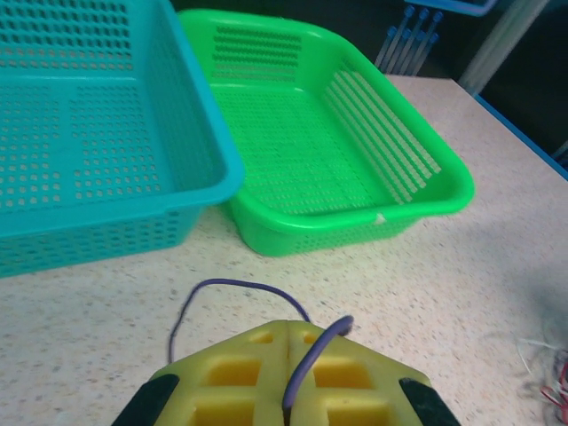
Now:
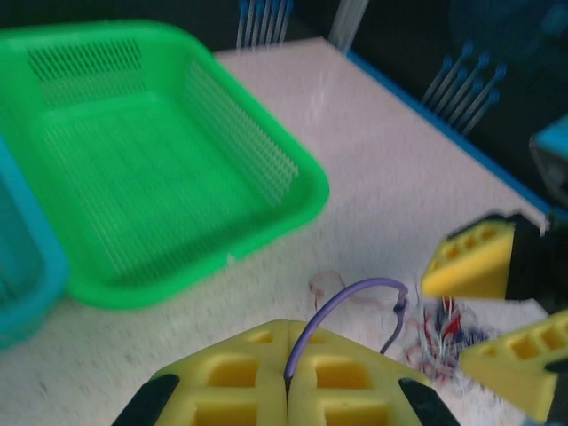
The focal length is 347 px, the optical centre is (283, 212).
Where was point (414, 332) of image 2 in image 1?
[538, 368]
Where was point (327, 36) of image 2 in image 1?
[458, 80]
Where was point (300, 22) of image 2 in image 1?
[435, 61]
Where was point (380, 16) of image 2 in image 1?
[522, 64]
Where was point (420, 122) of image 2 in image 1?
[551, 173]
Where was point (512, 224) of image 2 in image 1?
moved
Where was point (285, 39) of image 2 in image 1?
[418, 73]
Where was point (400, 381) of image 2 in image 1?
on the gripper
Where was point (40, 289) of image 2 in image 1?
[221, 184]
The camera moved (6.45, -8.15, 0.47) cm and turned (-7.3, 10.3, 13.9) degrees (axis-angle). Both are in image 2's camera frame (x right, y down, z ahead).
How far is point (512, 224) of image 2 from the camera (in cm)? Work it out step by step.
In image 1: it moved, so can't triangulate
Estimated depth ~ 20.6 cm
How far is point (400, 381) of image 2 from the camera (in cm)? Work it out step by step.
In image 1: it moves with the camera, so can't triangulate
Estimated depth ~ 6.2 cm
